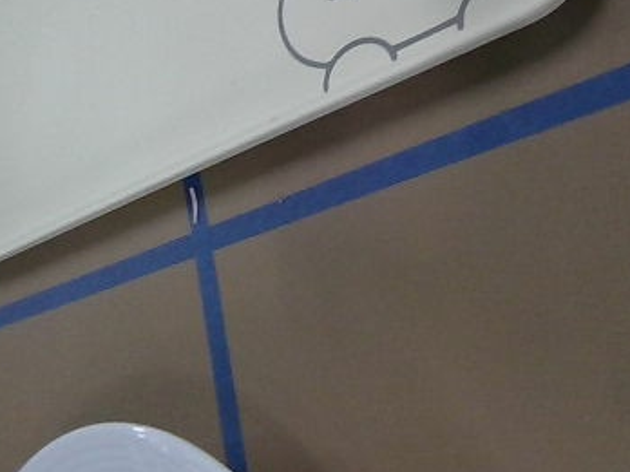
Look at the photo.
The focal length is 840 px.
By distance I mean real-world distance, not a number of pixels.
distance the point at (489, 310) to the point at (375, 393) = 5.1 centimeters.
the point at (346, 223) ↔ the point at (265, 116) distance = 5.5 centimeters.
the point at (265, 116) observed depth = 31.3 centimeters.
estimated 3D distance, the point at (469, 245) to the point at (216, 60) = 13.4 centimeters.
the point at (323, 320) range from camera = 29.6 centimeters.
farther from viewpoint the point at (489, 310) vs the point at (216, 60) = The point at (216, 60).
